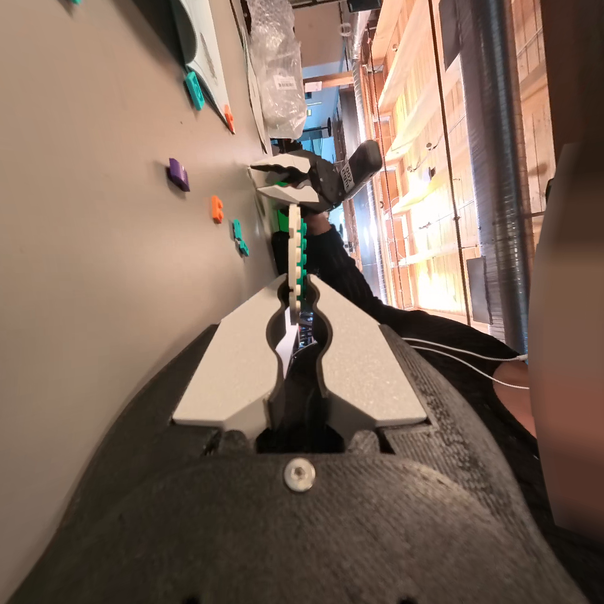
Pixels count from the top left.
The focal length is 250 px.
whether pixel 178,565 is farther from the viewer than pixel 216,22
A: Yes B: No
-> B
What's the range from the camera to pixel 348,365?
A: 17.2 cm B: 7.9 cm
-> B
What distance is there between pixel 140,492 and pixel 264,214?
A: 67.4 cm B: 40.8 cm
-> B
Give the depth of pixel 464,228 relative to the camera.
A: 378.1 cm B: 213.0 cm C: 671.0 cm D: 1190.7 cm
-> A
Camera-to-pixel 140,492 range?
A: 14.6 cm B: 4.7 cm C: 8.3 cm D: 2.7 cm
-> B
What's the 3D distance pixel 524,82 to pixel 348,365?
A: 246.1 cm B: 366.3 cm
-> B
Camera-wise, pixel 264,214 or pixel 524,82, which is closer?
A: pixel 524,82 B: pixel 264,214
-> B
